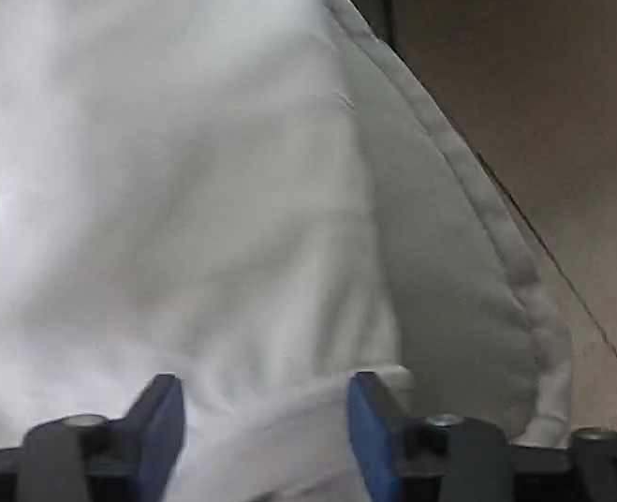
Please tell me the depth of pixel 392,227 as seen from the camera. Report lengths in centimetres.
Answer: Around 20.9 cm.
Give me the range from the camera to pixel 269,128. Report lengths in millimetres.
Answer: Roughly 216 mm from the viewpoint.
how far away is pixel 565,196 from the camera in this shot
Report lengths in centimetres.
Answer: It's roughly 79.8 cm from the lens.
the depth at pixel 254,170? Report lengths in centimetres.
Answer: I'd say 21.1 cm.
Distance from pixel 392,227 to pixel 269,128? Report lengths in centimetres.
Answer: Approximately 4.9 cm.
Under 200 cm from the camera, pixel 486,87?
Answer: Yep.
